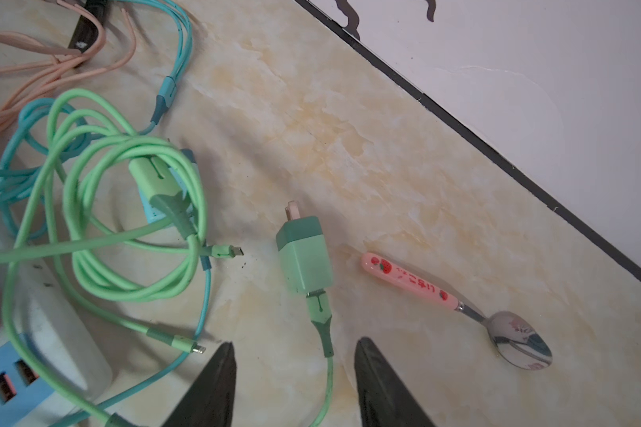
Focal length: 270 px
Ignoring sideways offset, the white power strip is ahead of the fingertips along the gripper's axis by 4cm.
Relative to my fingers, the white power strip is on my left.
